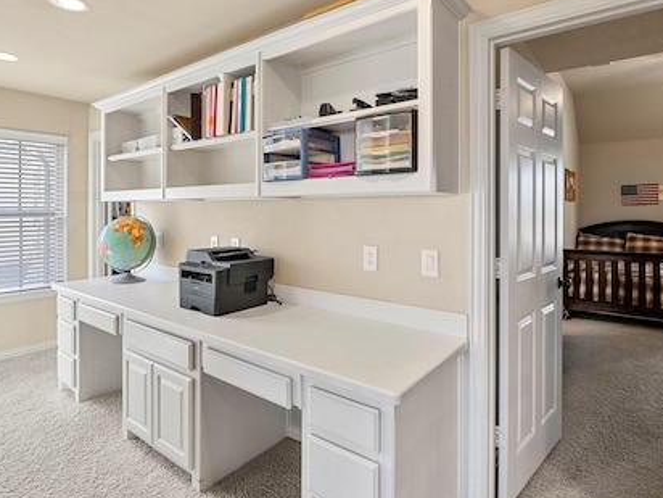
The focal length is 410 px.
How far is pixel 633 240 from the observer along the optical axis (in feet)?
19.3

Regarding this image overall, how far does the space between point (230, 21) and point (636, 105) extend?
5766mm

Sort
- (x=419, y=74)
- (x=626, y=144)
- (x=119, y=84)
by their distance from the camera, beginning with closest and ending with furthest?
(x=419, y=74) → (x=119, y=84) → (x=626, y=144)

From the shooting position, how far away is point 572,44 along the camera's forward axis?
2.31 meters

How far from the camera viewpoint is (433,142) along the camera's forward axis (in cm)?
153

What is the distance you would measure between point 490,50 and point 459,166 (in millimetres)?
500

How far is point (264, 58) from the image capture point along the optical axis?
6.55ft

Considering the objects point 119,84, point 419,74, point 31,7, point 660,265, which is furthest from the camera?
point 660,265

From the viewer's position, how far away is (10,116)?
3.58 m

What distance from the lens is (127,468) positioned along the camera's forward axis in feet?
7.46

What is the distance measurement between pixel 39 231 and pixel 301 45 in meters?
3.48

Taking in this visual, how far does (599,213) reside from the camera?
6.44 m

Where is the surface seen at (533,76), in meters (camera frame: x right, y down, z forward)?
(1.01, -0.87, 1.99)

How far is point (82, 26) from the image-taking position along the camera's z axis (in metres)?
2.32

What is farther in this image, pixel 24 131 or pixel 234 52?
pixel 24 131

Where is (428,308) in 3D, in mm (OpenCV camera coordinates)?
(439, 254, 1920)

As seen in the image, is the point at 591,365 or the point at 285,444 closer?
the point at 285,444

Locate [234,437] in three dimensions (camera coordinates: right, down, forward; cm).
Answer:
(-50, 94, 222)

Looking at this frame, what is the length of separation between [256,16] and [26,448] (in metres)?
2.75

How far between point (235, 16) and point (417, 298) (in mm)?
1826

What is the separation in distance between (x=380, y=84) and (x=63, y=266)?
3.77 m

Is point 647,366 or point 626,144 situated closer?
point 647,366

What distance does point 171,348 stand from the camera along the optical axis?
2.04m
